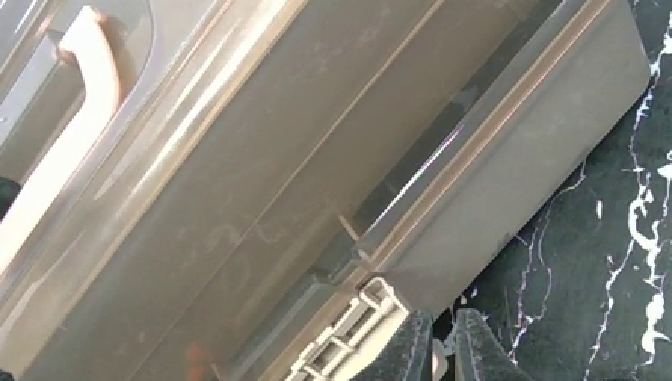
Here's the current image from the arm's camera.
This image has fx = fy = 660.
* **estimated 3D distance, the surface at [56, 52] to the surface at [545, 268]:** 0.248 m
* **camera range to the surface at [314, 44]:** 0.220 m
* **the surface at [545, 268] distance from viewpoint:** 0.343 m
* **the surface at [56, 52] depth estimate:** 0.280 m
